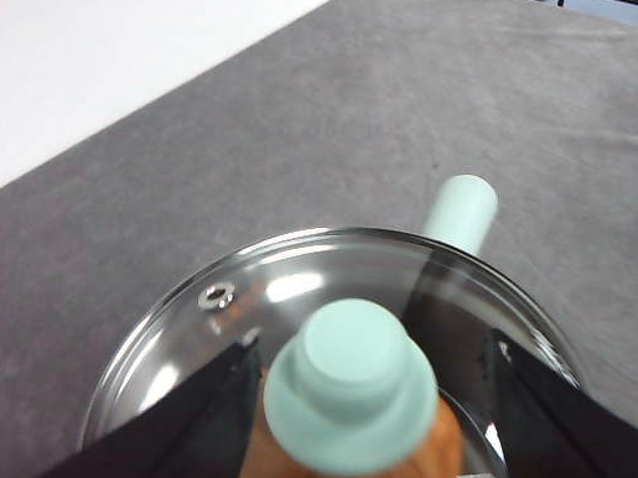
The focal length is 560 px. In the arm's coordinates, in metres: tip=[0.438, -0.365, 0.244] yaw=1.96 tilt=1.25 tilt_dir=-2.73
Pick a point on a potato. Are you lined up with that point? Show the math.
Potato: pixel (445, 456)
Spot straight below the gripper: (387, 454)
Gap right in the image ≈ 0.018 m
Gap up in the image ≈ 0.021 m
Image right, in the arm's axes = (cos(yaw), sin(yaw)) = (cos(1.96), sin(1.96)) = (-0.379, 0.925)
Image up, in the arm's axes = (-sin(yaw), cos(yaw)) = (-0.925, -0.379)
Move = gap right * image right + gap up * image up = 0.018 * (-0.379, 0.925) + 0.021 * (-0.925, -0.379) = (-0.026, 0.009) m
New position = tip + move = (0.438, -0.365) + (-0.026, 0.009) = (0.412, -0.356) m
Distance to move = sqrt((-0.026)^2 + 0.009^2) = 0.028 m
Lined up (within 0.02 m)? 0.028 >= 0.02, so no
